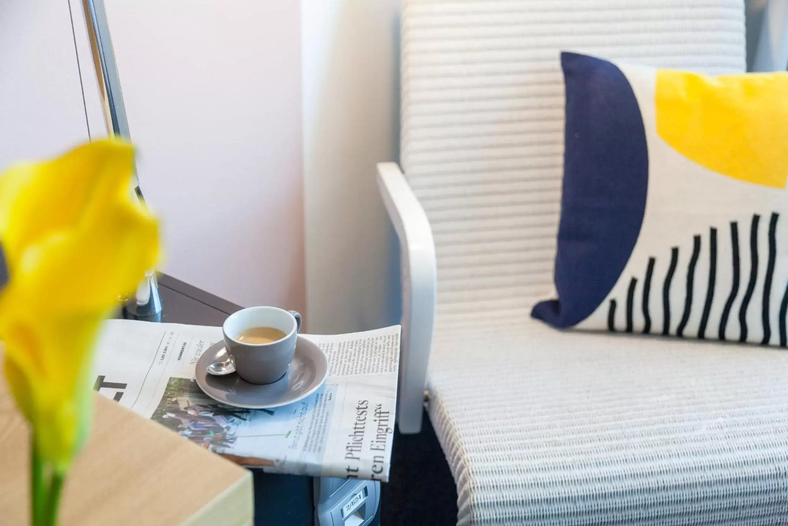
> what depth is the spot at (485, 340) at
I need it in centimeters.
140.0 cm
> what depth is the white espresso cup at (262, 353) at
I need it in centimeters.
99.7 cm
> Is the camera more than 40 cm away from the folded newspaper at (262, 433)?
yes
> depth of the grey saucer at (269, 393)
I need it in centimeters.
102.1 cm
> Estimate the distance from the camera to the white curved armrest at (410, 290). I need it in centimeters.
123.0 cm
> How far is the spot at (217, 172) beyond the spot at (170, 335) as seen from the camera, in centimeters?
33.6 cm
